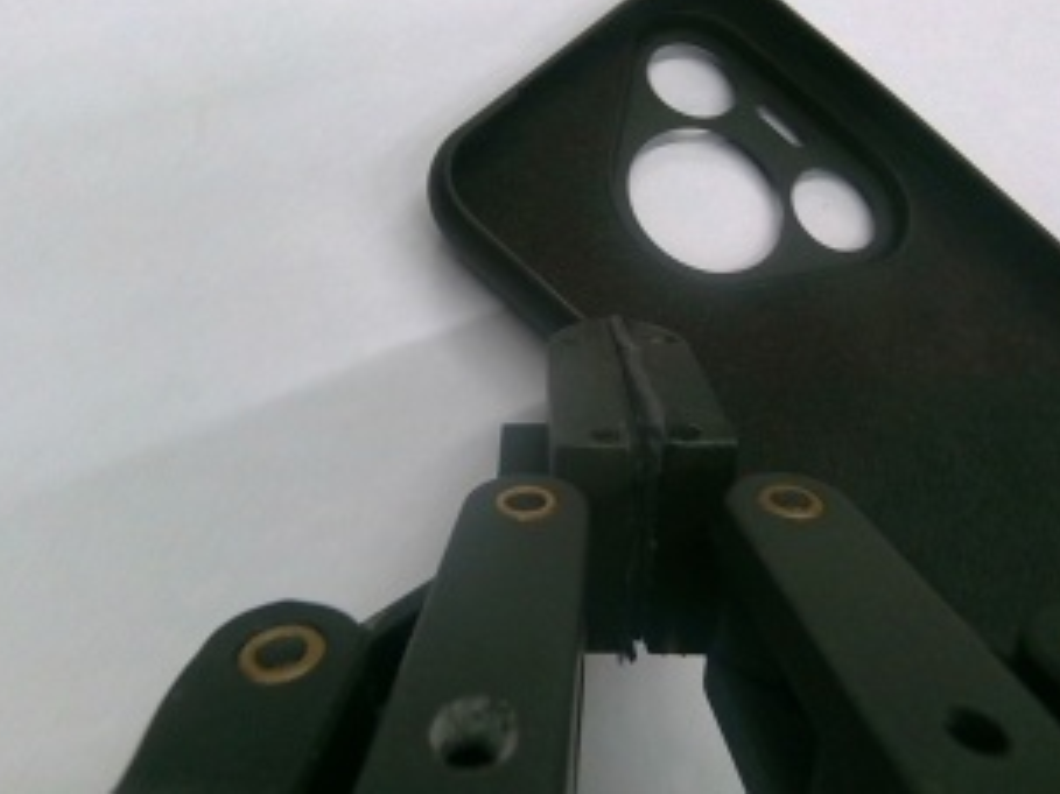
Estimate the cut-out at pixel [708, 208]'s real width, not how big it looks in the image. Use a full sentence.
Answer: The real width of the cut-out at pixel [708, 208] is roughly 2.8 cm.
